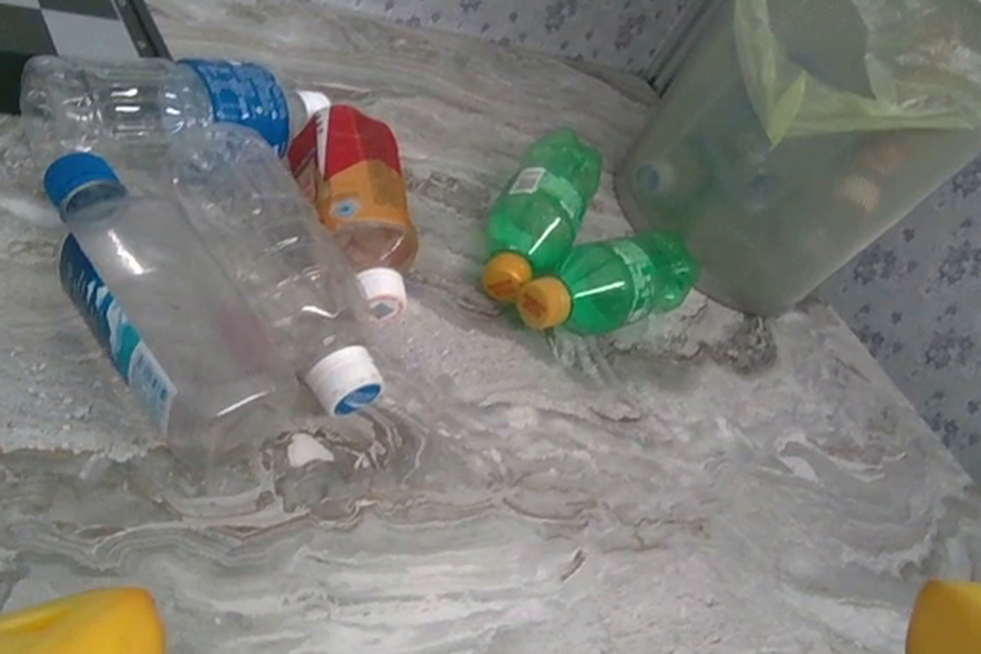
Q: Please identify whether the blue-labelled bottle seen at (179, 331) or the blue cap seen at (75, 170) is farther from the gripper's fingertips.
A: blue cap
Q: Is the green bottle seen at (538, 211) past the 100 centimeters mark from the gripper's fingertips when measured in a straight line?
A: nope
